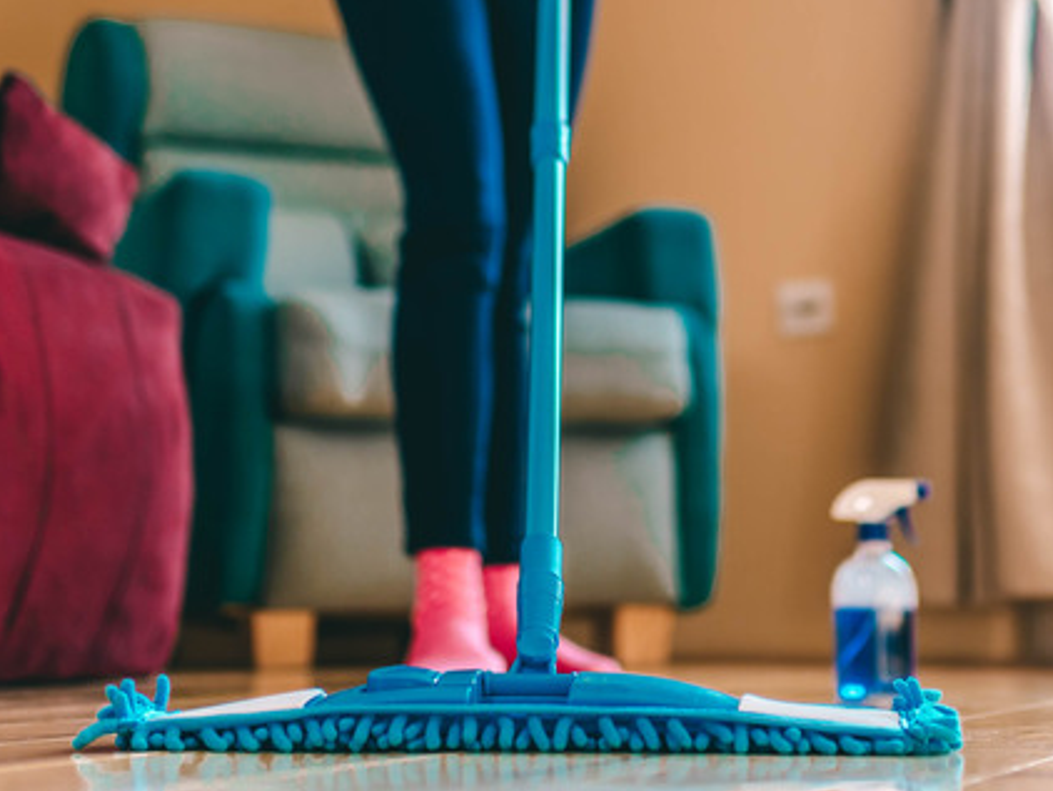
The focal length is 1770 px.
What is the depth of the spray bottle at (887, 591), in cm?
159.9
